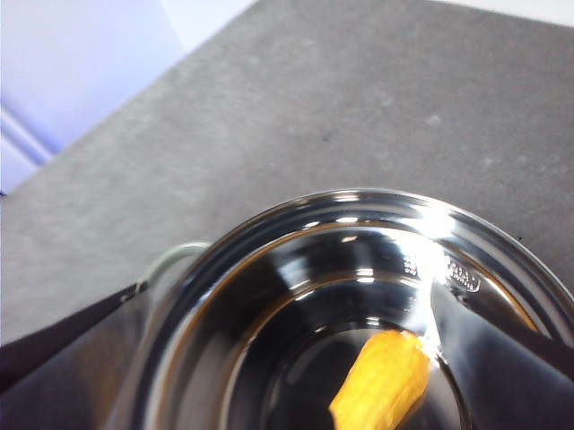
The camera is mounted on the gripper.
What is the Euclidean distance between the spot at x=227, y=102 and the spot at x=2, y=219 in cm? Round it. Reply in plain English. 34 cm
Please tell me the depth of the spot at x=264, y=94 as seen from the camera. I need it in cm. Round it. Reply in plain English. It's 54 cm away.
Estimate the real-world distance between the spot at x=514, y=233 and the spot at x=372, y=415. I need it in cm. Round it. Reply in plain English. Around 21 cm, point to point.
The spot at x=2, y=219 vs the spot at x=253, y=277: how much deeper into the scene is the first in cm? Round it. Reply in plain English. Close to 28 cm.
I'd like to know how much farther the spot at x=227, y=102 is than the spot at x=372, y=415 from where the camera is. I need it in cm. Round it. Reply in plain English. Something like 33 cm.
